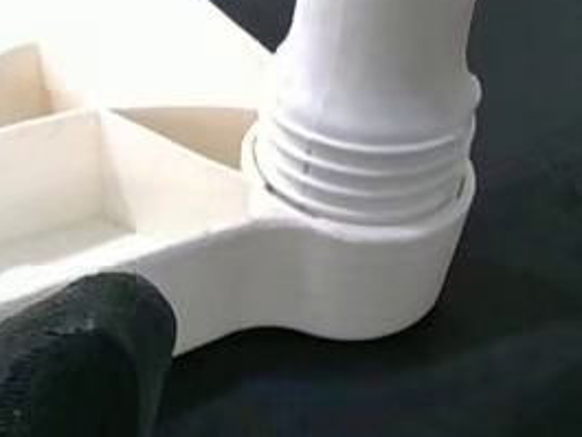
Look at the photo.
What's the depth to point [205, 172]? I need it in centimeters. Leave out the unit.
21

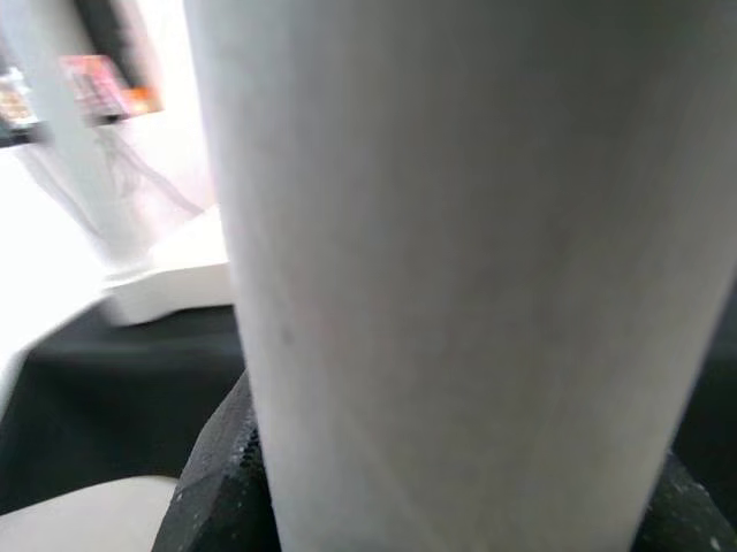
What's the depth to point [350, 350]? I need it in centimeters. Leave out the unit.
5

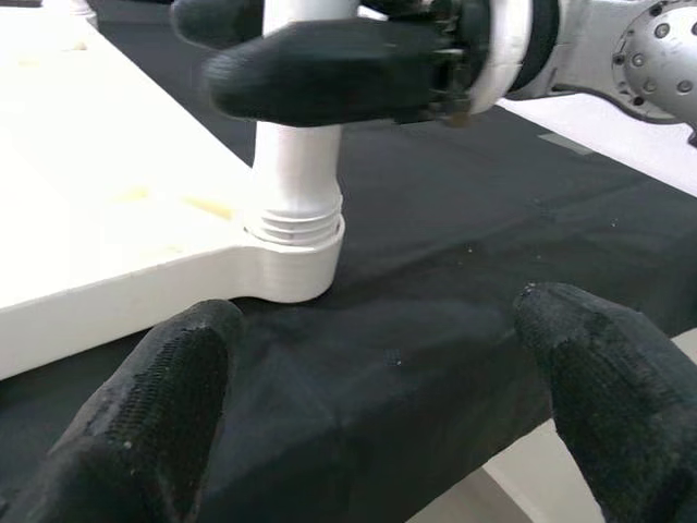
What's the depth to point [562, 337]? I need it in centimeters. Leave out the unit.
8

